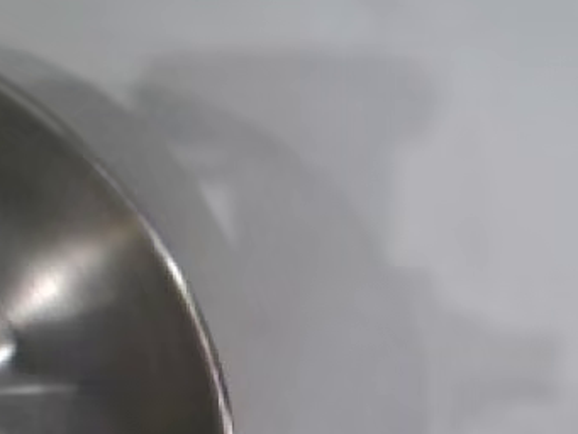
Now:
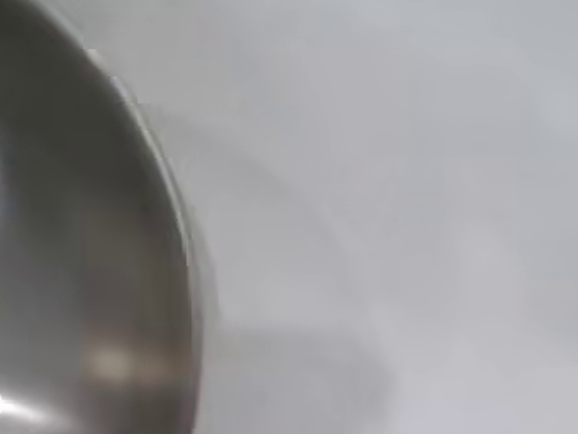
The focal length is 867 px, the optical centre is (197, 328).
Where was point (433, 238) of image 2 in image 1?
[244, 181]
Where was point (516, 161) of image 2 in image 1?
[320, 91]
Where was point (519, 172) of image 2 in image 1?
[324, 102]
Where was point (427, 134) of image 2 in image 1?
[230, 71]
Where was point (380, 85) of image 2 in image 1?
[176, 21]
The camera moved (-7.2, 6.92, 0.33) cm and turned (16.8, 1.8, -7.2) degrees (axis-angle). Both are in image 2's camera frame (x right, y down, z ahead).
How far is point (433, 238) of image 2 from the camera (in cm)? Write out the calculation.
Match in image 1: (244, 181)
Lens distortion: small
With the camera's turn undone = (244, 181) rotated by (-16.8, -1.8, 7.2) degrees = (218, 442)
Disparity in x = 218 - 433 = -215 px
Pixels from centre = 218 - 197 = 21 px
Depth = (focal length * move right - pixels from centre * move ahead) / disparity = (867 * (-7.2) - 21 * 0.33) / (-215) = (-6242.4 - 6.93) / (-215) = -6249.33 / (-215) = 29.1 cm
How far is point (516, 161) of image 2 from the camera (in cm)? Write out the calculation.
Match in image 1: (320, 91)
Lens distortion: small
With the camera's turn undone = (320, 91) rotated by (-16.8, -1.8, 7.2) degrees = (301, 365)
Disparity in x = 301 - 516 = -215 px
Pixels from centre = 301 - 197 = 104 px
Depth = (focal length * move right - pixels from centre * move ahead) / disparity = (867 * (-7.2) - 104 * 0.33) / (-215) = (-6242.4 - 34.32) / (-215) = -6276.72 / (-215) = 29.2 cm
